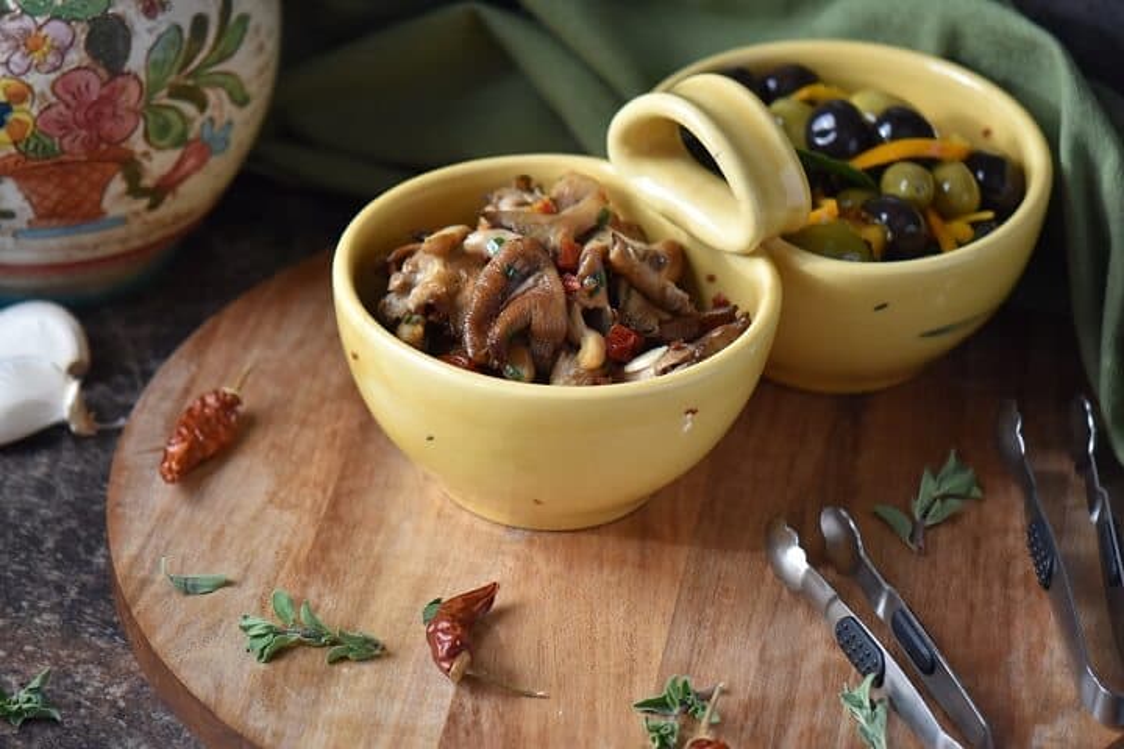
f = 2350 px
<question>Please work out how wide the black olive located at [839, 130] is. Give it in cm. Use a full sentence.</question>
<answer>A grasp on the black olive located at [839, 130] requires a jaw opening of about 1.9 cm.</answer>
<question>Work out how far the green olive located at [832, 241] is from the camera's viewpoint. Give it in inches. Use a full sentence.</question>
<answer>The green olive located at [832, 241] appears at a camera distance of 25.2 in.</answer>
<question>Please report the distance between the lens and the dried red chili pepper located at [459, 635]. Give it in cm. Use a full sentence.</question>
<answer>In camera coordinates, the dried red chili pepper located at [459, 635] has a depth of 58.7 cm.</answer>
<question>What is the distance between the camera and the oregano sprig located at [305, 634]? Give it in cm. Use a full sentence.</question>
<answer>The camera is separated from the oregano sprig located at [305, 634] by 59.4 cm.</answer>
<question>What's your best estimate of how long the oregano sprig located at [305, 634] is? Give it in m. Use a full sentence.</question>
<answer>Tip to tip, the oregano sprig located at [305, 634] measures about 0.037 m.</answer>
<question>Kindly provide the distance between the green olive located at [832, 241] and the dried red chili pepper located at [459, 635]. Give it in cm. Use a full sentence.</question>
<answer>distance from the green olive located at [832, 241] to the dried red chili pepper located at [459, 635] is roughly 15.2 cm</answer>
